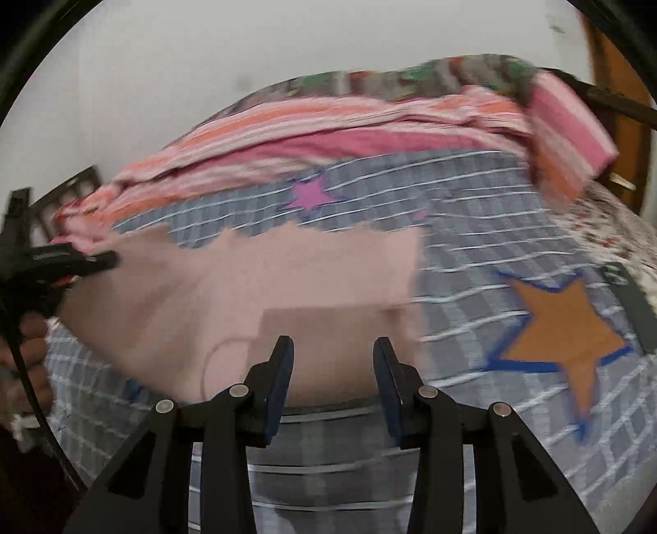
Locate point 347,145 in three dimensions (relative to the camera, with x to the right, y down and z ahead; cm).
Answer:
(2.7, -25.5, 43.1)

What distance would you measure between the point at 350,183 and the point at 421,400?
418 mm

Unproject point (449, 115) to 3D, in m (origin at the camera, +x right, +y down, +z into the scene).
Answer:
(0.235, -0.333, 0.391)

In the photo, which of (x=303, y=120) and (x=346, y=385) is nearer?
(x=346, y=385)

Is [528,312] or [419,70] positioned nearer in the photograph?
[528,312]

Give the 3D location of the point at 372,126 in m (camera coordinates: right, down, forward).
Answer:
(0.078, -0.304, 0.429)

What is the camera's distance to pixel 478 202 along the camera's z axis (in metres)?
0.346

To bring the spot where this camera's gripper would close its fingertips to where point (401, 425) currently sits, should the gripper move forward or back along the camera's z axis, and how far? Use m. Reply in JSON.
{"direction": "back", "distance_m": 0.061}

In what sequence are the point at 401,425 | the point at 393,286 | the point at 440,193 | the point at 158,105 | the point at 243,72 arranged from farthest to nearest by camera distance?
the point at 158,105 → the point at 243,72 → the point at 440,193 → the point at 393,286 → the point at 401,425

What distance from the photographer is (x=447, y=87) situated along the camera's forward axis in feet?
1.391

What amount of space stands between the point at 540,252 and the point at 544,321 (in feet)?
0.426

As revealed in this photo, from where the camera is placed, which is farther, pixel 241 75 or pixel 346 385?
pixel 241 75

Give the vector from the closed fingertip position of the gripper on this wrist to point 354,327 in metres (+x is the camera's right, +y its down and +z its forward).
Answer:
(0.016, 0.001, 0.067)

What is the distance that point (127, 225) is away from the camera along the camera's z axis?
0.498 meters

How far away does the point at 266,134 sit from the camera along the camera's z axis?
0.434m

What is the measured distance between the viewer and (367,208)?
0.393 m

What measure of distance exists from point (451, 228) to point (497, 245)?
6.8 cm

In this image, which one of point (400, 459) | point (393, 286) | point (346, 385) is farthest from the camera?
point (393, 286)

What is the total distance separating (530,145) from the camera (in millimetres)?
367

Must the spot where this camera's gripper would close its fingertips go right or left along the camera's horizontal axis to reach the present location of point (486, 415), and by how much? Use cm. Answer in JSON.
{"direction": "right", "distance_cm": 5.2}

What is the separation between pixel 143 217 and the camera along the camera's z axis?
0.492m

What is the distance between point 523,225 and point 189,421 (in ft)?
1.441

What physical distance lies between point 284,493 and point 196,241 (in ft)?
1.502

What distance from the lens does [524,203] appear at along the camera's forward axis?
1.073ft

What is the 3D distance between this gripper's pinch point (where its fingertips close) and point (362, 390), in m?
0.056

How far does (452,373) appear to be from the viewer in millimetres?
154

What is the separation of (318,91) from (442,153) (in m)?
0.334
